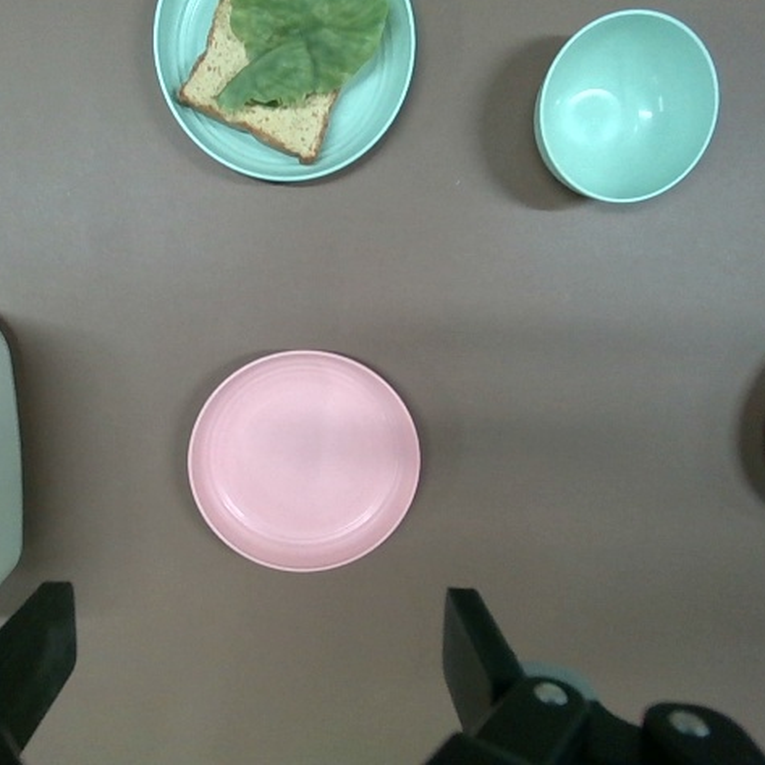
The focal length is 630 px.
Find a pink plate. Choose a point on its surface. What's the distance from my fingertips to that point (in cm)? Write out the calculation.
Where the fingertips would meet: pixel (261, 620), depth ≈ 16.4 cm
Pink plate: pixel (304, 461), depth ≈ 55.7 cm
Ahead = object depth - fingertip depth = 55.7 - 16.4 = 39.3 cm
Right of the fingertips ≈ 1.4 cm
Down from the fingertips ≈ 0.7 cm
Total distance = sqrt(ahead^2 + right^2 + down^2) = sqrt(39.3^2 + 1.4^2 + 0.7^2) = 39.3 cm
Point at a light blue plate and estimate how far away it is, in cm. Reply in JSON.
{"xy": [369, 102], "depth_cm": 49.7}
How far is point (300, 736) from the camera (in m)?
0.616
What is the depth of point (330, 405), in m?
0.547
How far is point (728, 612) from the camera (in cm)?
60.4
